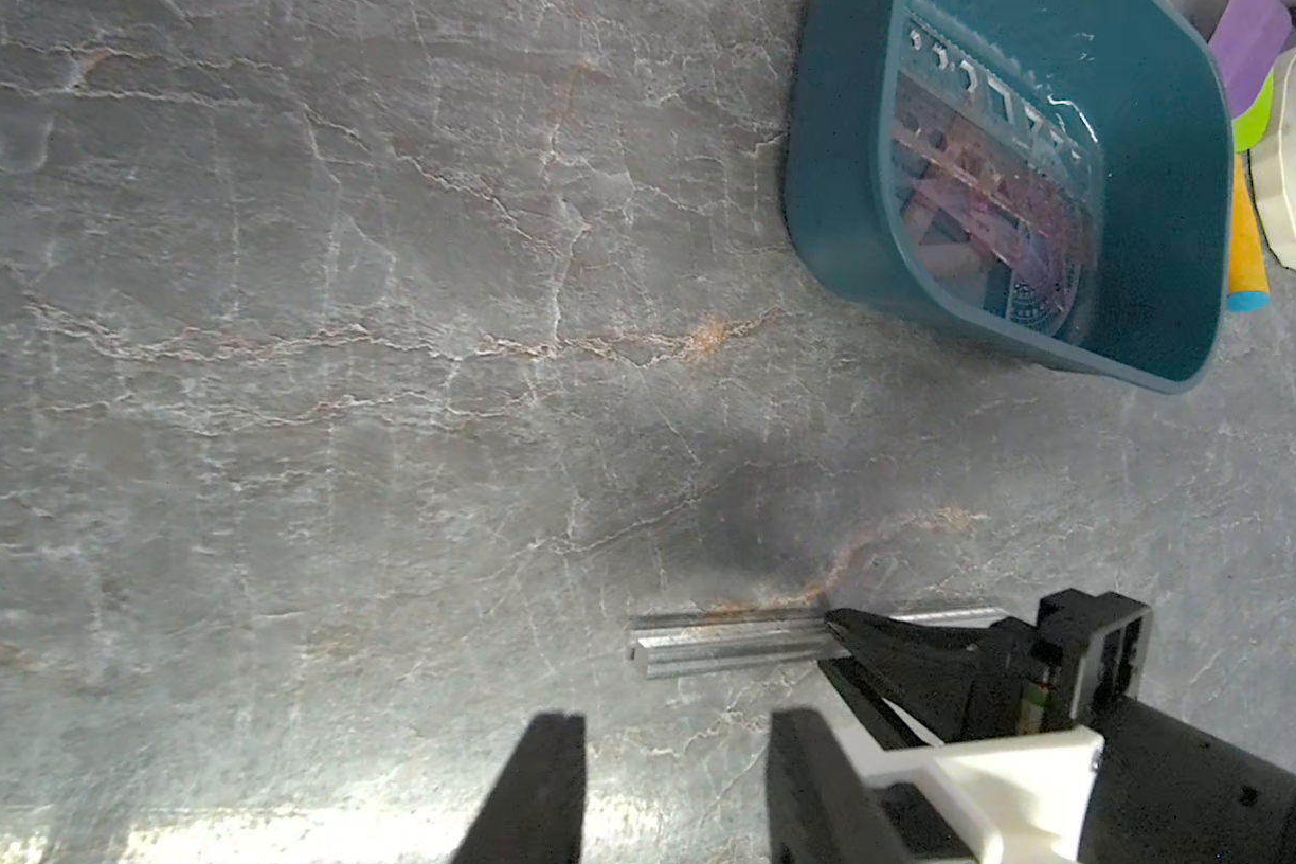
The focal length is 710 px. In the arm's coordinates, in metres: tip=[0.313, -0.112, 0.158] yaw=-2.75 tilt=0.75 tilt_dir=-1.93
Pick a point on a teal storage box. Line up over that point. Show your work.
Teal storage box: pixel (849, 159)
Spot straight below the gripper: (409, 549)
Error right in the picture ≈ 0.130 m
Error up in the picture ≈ 0.116 m
Picture right, in the arm's axes = (cos(yaw), sin(yaw)) = (cos(-2.75), sin(-2.75)) = (-0.924, -0.382)
Picture up, in the arm's axes = (-sin(yaw), cos(yaw)) = (0.382, -0.924)
Move = error right × picture right + error up × picture up = 0.130 × (-0.924, -0.382) + 0.116 × (0.382, -0.924) = (-0.076, -0.157) m
Goal = tip + move = (0.313, -0.112) + (-0.076, -0.157) = (0.237, -0.269) m
Distance to move = √((-0.076)² + (-0.157)²) = 0.174 m
Lined up before the move (within 0.02 m)? 0.174 ≥ 0.02, so no
